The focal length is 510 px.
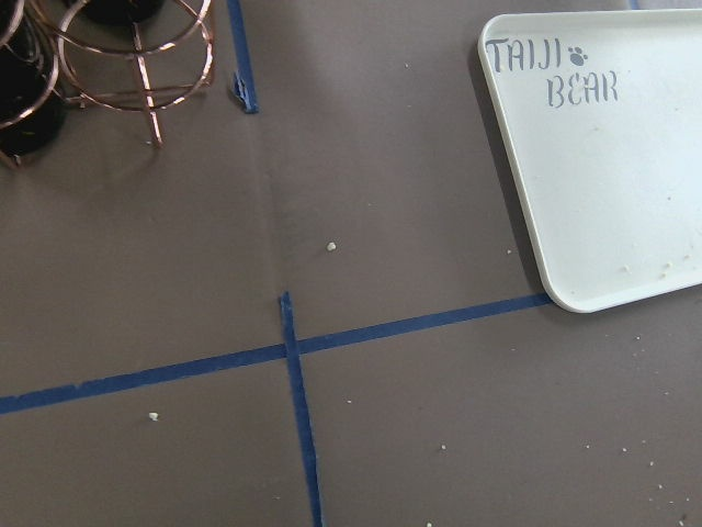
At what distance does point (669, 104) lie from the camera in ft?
1.602

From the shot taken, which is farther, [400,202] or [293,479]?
[400,202]

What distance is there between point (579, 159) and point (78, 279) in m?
0.406

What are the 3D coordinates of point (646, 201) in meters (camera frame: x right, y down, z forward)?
(0.265, -0.059, 0.458)

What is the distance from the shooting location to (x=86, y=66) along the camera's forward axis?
13.82 inches

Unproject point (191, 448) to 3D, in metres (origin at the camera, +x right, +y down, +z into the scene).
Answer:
(-0.102, 0.115, 0.324)

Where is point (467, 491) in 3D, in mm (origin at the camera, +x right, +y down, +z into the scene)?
(83, 161, 366)

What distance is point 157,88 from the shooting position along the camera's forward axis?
1.173ft

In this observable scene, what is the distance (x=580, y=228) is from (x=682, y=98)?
19.4cm

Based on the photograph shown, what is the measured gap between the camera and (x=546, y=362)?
40.2 centimetres

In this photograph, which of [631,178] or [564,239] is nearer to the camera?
[564,239]

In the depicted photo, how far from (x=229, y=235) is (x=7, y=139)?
0.143 metres

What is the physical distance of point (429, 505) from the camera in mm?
357

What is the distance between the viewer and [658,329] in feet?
1.431

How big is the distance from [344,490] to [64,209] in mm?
262

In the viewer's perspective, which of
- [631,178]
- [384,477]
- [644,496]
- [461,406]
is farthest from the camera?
[631,178]

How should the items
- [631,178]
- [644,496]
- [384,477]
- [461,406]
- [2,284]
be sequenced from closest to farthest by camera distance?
[2,284] → [384,477] → [461,406] → [644,496] → [631,178]

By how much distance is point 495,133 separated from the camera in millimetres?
429

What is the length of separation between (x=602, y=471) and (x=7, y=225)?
0.459 meters

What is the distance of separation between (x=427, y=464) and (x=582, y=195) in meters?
0.261

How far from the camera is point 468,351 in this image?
38.6 cm

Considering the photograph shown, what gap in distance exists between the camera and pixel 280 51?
0.392 metres

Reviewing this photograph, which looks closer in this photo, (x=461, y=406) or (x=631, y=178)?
(x=461, y=406)
